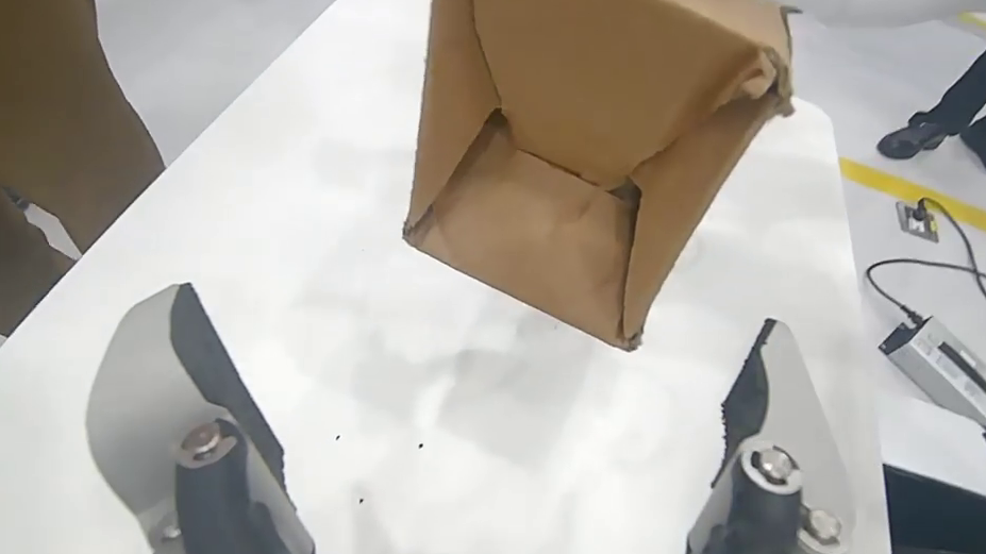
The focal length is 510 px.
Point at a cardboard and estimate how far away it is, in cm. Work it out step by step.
Position in the image: (594, 91)
Edge pixels: (429, 46), (721, 184)
Size in the image = √((721 − 429)² + (184 − 46)²) = 323 px
Real size ≈ 7.0 cm
Distance = focal length × real size ÷ size in the image = 510 × 7.0 ÷ 323 = 11.1 cm
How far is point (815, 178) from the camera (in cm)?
54.2
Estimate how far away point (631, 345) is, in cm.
14.8
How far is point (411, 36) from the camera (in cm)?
54.7
